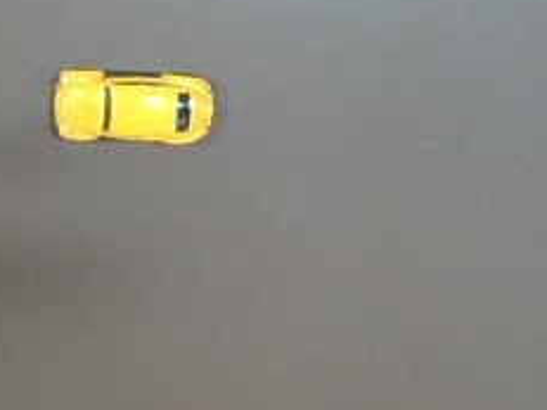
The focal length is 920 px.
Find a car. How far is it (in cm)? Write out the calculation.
Location: (131, 107)
Opposite edges: (52, 104), (213, 111)
Size in pixels = √((213 − 52)² + (111 − 104)²) = 161 px
Actual size ≈ 10.4 cm
Distance = focal length × actual size / size in pixels = 920 × 10.4 / 161 = 59.4 cm
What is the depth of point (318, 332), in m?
0.640
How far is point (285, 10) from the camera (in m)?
0.611
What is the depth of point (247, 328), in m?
0.641
